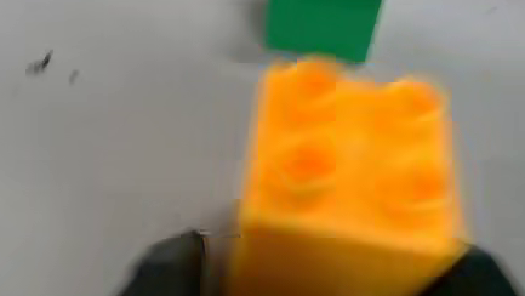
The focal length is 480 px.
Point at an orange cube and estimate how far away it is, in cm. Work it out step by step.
Location: (348, 223)
Edges: (245, 183), (461, 223)
Size in the image = √((461 − 245)² + (223 − 183)²) = 220 px
Actual size ≈ 3.6 cm
Depth = focal length × actual size / size in the image = 480 × 3.6 / 220 = 7.9 cm
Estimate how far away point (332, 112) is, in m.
0.086
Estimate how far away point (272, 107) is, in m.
0.087
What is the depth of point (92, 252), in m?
0.106
